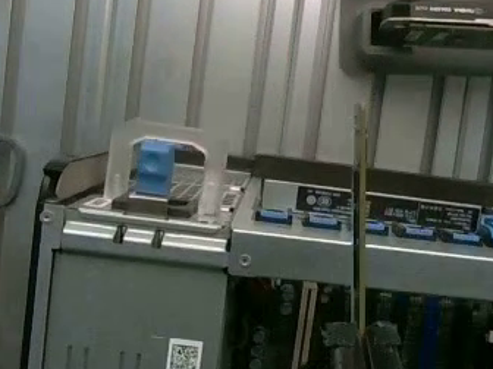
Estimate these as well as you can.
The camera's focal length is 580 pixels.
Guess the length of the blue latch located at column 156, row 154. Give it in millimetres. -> 22
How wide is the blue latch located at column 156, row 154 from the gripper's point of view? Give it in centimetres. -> 1.4
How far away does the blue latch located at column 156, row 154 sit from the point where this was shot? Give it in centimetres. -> 21.9
